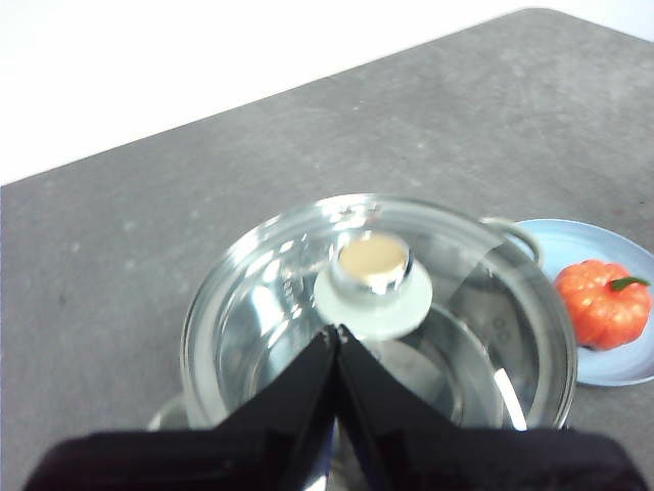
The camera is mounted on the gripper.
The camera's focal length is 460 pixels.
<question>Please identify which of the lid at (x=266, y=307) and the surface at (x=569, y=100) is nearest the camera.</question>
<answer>lid at (x=266, y=307)</answer>
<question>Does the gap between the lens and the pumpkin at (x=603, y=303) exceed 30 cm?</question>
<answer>Yes.</answer>
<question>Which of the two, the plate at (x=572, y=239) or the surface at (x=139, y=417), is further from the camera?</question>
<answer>plate at (x=572, y=239)</answer>
